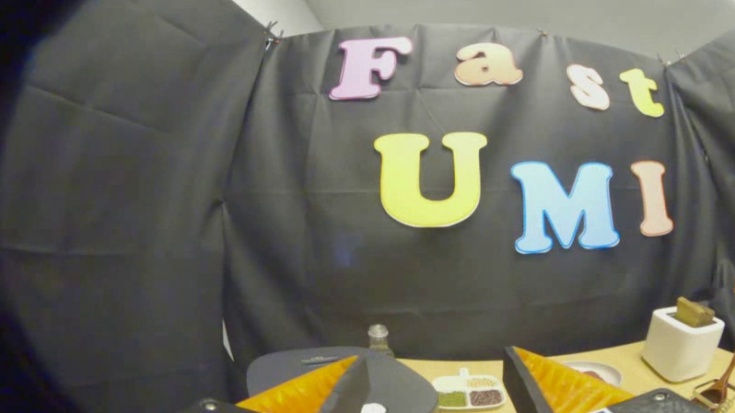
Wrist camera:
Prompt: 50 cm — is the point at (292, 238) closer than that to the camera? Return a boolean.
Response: false

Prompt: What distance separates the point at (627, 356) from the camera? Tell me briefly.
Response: 48.5 cm from the camera.

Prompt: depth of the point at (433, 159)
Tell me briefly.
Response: 88.2 cm.

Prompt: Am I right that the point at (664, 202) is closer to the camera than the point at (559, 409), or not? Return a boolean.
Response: false

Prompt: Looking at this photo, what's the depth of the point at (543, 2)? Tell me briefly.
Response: Depth: 145.9 cm.

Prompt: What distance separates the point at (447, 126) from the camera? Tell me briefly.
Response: About 88.2 cm.

